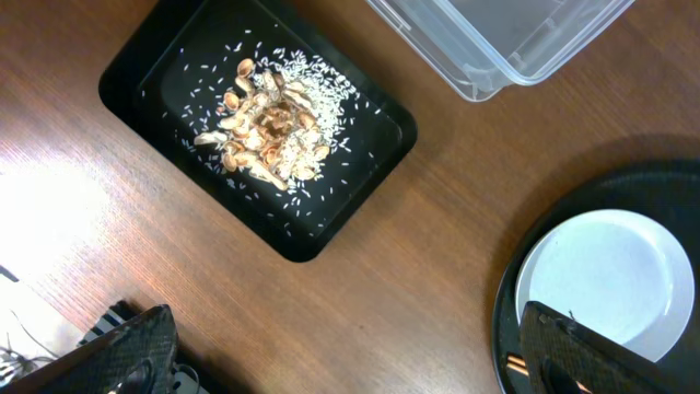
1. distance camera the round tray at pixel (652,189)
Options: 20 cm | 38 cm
38 cm
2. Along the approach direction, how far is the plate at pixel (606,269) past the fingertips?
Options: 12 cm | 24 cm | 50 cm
24 cm
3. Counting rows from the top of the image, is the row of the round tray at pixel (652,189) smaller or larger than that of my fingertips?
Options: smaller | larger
smaller
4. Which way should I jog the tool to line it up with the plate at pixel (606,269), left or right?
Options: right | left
right
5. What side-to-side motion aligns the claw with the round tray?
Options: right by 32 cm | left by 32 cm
right by 32 cm
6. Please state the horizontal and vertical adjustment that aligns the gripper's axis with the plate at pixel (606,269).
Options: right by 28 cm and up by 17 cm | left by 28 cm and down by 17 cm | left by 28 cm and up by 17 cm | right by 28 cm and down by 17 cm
right by 28 cm and down by 17 cm
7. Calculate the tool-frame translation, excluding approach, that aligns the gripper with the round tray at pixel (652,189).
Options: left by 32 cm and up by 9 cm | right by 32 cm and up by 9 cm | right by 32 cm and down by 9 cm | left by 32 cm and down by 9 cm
right by 32 cm and down by 9 cm
